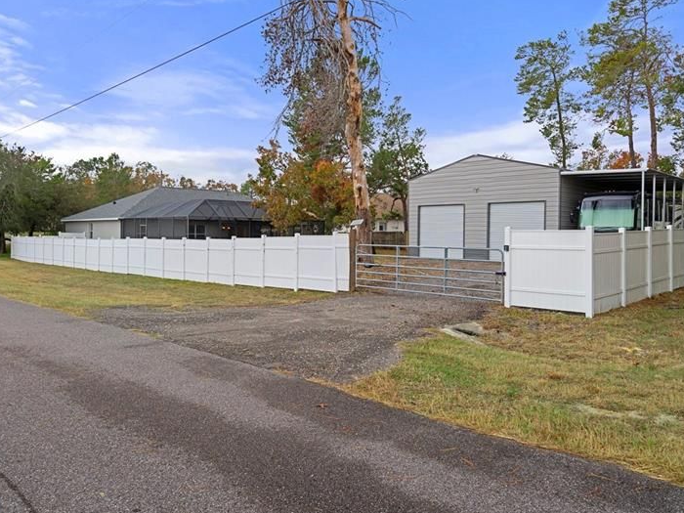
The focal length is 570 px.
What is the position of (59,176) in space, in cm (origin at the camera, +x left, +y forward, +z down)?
(2308, 4653, -655)

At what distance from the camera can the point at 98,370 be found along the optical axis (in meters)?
6.03

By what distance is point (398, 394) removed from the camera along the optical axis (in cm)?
509

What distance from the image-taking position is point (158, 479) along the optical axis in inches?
131

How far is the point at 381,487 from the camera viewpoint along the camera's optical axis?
10.5 ft

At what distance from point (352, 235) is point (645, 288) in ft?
21.4

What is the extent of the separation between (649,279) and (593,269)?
124 inches

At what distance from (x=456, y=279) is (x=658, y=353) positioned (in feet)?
18.6

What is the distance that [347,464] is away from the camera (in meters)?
3.51

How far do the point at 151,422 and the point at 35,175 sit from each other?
40904 mm

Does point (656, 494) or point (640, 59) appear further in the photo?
point (640, 59)

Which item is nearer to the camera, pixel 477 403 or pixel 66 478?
pixel 66 478

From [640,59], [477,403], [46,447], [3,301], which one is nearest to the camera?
[46,447]

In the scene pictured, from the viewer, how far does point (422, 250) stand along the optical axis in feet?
76.7

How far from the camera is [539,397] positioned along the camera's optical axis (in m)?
4.99

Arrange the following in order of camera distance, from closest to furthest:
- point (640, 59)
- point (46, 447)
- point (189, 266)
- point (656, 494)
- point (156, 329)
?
point (656, 494) < point (46, 447) < point (156, 329) < point (189, 266) < point (640, 59)

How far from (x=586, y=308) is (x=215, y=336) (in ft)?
20.3

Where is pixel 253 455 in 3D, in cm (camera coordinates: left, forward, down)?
(57, 365, 128)

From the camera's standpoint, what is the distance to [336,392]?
5.21 m

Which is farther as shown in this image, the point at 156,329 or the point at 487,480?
the point at 156,329

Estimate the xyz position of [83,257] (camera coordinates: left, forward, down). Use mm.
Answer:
(11935, 26349, 41)

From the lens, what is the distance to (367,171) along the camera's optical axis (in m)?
33.3

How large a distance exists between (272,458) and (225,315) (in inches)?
282
